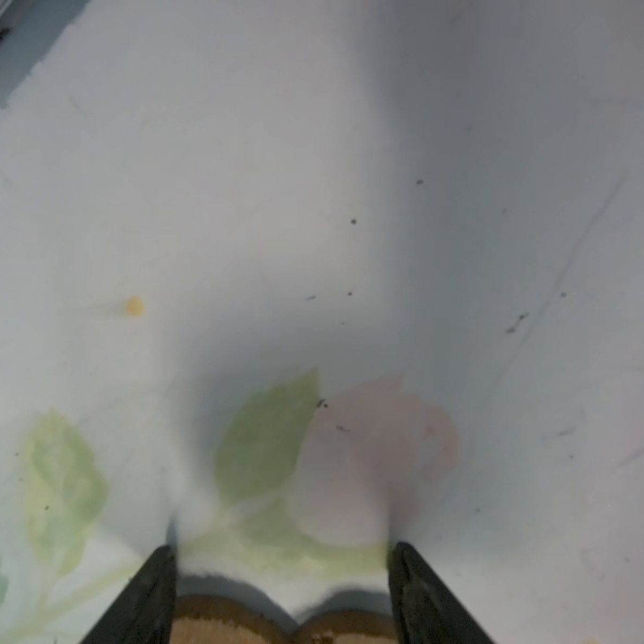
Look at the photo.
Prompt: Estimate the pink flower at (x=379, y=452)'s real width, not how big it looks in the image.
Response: 39 millimeters

